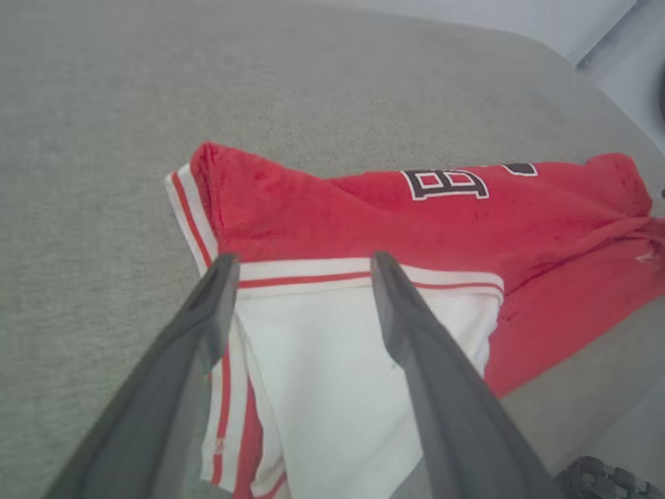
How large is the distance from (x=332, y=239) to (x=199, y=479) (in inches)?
5.16

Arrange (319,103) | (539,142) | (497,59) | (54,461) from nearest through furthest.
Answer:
(54,461) → (319,103) → (539,142) → (497,59)

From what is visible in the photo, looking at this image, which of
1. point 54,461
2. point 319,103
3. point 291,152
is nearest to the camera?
point 54,461

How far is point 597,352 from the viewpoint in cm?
26.1

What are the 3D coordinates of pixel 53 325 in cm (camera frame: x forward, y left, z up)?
(14.7, 12.7, -3.5)

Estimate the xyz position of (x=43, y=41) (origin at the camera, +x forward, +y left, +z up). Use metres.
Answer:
(0.224, 0.209, 0.151)

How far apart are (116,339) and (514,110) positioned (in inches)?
16.51

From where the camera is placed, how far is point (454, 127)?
0.32 m

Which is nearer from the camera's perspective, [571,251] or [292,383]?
[292,383]

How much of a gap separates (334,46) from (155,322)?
11.87 inches

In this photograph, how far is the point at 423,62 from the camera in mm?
365

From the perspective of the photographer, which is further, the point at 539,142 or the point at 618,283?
the point at 539,142

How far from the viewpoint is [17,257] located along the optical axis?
0.503 ft

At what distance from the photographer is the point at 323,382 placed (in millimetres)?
167

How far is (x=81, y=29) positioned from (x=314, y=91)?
0.614ft

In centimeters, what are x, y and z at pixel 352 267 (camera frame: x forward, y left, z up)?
(19.8, -1.1, -1.0)

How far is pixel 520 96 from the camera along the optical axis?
395mm

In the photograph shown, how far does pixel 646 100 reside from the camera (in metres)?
0.96

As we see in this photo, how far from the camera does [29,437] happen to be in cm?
12.8

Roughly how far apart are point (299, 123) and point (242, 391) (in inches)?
7.53

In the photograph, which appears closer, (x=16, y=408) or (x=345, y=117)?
(x=16, y=408)

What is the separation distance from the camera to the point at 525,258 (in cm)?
25.4

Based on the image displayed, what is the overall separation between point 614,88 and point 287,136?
48.59 inches
